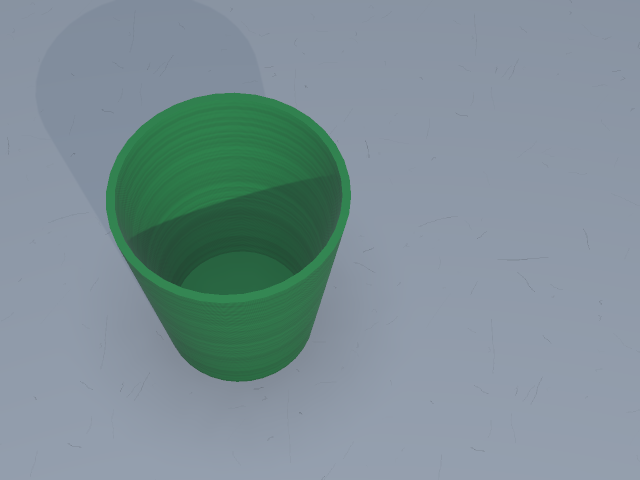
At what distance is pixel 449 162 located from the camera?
1.989 ft

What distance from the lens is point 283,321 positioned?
1.645 ft

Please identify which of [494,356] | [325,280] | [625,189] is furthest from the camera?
[625,189]

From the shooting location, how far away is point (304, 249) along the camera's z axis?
21.82 inches

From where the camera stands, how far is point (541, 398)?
0.553 m

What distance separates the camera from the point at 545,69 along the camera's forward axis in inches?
24.82

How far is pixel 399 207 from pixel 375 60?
0.077 meters

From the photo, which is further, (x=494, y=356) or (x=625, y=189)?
(x=625, y=189)

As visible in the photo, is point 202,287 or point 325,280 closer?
point 325,280

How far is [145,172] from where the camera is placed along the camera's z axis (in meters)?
0.512

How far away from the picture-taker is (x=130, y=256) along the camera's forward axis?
476 millimetres

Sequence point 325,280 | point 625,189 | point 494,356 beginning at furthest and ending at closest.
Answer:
point 625,189, point 494,356, point 325,280

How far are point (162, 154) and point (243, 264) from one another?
79 mm

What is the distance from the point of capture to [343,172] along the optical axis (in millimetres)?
492

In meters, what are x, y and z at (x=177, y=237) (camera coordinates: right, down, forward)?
(-0.056, -0.001, 0.553)

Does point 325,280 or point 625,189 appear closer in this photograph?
point 325,280

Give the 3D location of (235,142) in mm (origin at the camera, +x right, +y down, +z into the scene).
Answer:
(-31, -36, 526)

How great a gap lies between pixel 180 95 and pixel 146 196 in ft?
0.374

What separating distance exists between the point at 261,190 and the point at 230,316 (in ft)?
0.262

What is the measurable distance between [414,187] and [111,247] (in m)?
0.130

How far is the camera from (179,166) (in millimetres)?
526

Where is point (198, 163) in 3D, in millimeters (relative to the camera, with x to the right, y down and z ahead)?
(-46, -29, 531)

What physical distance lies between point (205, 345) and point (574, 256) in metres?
0.165
